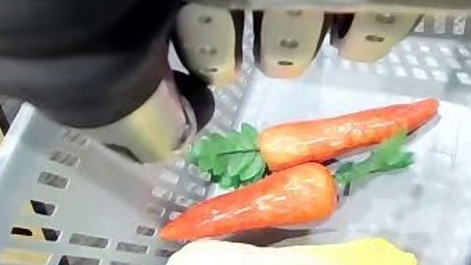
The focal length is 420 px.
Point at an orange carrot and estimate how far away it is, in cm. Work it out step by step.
Location: (288, 144)
Endpoints: (260, 150), (433, 117)
Apparent span = sqrt((433 - 260)^2 + (150 - 117)^2) = 176 px
True span: about 12.1 cm
Distance from the camera = focal length * true span / apparent span = 420 * 12.1 / 176 = 28.9 cm
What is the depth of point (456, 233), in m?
0.25
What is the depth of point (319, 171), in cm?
29.0
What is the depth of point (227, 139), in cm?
34.5
